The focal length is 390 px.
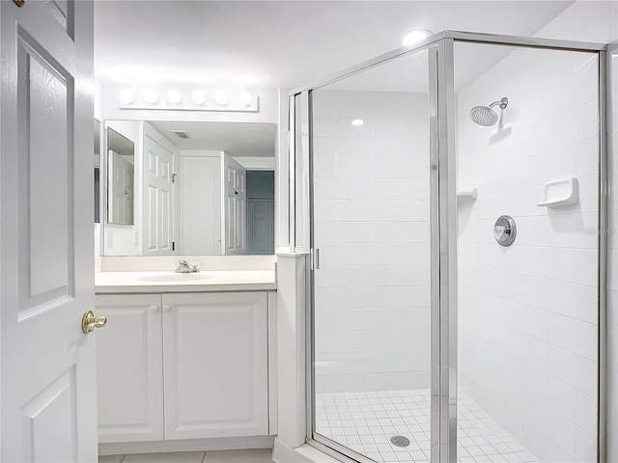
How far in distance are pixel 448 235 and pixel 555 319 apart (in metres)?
0.62

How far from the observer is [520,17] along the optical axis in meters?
1.67

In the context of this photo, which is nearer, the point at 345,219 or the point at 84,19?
the point at 84,19

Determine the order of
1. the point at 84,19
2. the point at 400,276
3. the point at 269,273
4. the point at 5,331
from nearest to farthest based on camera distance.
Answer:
the point at 5,331 < the point at 84,19 < the point at 400,276 < the point at 269,273

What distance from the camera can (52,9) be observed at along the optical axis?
2.80 feet

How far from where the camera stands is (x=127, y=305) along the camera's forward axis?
75.9 inches

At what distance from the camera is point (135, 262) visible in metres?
2.49

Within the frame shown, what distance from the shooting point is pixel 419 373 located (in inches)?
64.6

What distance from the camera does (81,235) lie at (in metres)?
0.99

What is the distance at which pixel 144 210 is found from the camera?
2.47 metres

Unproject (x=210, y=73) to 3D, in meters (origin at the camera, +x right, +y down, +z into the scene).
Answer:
(-0.58, -0.93, 2.28)

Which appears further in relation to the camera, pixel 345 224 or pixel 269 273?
pixel 269 273

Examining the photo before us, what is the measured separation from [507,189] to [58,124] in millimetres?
1685

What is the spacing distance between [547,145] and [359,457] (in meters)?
1.58

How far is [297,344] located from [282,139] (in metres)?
1.35

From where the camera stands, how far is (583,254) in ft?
5.04

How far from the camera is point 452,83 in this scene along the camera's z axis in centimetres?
145

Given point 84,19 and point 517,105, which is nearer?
point 84,19

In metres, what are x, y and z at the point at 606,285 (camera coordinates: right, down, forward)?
(1.16, 0.21, 1.50)

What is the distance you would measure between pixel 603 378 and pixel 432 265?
2.60ft

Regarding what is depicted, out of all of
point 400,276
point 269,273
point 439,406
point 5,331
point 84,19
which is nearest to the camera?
point 5,331

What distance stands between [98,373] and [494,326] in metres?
1.92

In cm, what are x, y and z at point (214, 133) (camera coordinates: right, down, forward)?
(-61, -64, 252)
